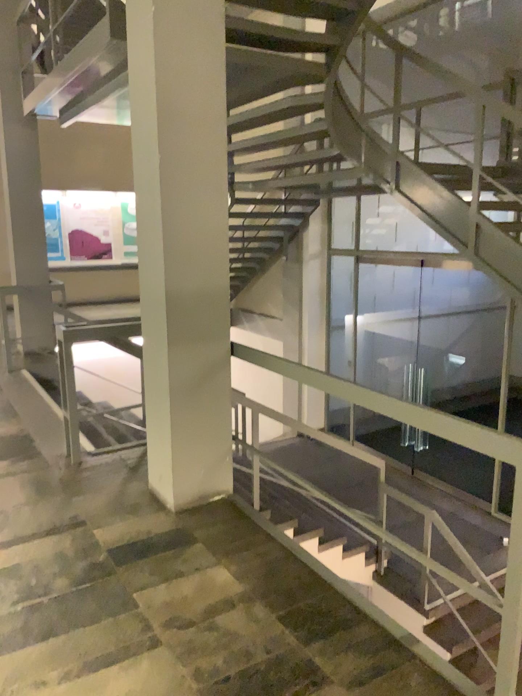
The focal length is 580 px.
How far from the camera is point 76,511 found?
10.2 feet

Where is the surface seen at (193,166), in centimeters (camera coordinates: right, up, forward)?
(-33, 87, 288)

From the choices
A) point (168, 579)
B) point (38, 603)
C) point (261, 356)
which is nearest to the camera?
point (38, 603)

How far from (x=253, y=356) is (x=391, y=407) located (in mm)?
1020

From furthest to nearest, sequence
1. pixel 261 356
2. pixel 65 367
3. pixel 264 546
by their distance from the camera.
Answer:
1. pixel 65 367
2. pixel 261 356
3. pixel 264 546

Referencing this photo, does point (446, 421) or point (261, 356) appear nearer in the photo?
point (446, 421)

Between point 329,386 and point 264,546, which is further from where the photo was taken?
point 264,546

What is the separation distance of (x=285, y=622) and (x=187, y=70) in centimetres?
247

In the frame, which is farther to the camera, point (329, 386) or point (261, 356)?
point (261, 356)

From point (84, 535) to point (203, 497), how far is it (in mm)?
667

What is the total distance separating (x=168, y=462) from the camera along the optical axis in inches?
123

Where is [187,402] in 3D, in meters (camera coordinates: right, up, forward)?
(-0.39, -0.33, 3.09)

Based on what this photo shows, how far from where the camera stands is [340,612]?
2293 millimetres

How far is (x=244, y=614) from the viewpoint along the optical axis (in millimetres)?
2283

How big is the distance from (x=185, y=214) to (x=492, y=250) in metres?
2.48

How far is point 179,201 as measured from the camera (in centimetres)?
291

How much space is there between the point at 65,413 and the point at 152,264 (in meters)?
1.45

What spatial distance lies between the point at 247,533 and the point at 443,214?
9.74ft

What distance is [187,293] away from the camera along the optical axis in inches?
118

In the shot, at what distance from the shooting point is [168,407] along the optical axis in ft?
10.1

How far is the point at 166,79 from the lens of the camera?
277 cm

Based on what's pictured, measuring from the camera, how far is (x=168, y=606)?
234 cm

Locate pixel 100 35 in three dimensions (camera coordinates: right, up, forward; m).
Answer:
(-1.04, 1.99, 3.76)
